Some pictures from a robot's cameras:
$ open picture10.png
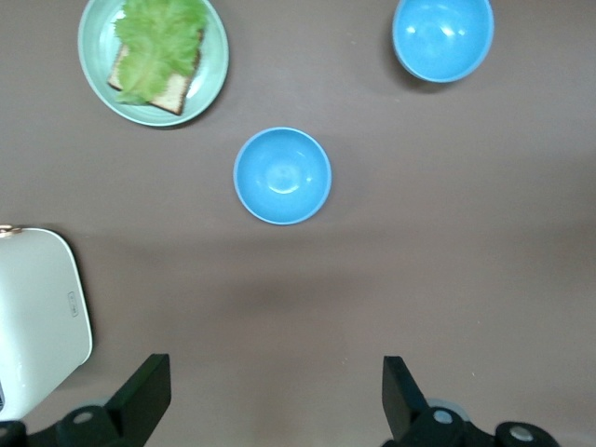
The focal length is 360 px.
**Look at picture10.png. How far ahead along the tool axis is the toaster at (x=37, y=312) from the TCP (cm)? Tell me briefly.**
28.3 cm more.

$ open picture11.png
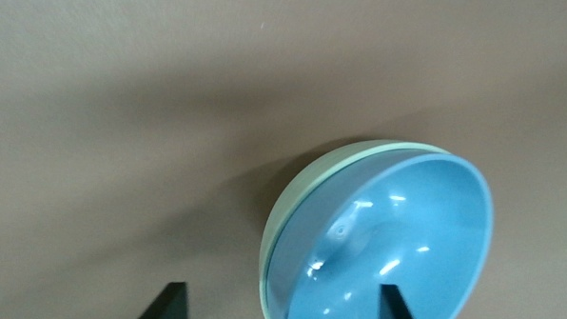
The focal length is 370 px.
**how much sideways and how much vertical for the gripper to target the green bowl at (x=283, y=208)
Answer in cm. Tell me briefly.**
Roughly 0.3 cm left and 3.2 cm up.

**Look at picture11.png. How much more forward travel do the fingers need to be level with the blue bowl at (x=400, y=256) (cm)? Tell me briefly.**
7.1 cm.

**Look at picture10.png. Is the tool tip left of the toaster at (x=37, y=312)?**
nope

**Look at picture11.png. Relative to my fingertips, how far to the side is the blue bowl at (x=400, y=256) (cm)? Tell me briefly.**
Around 6.9 cm right.

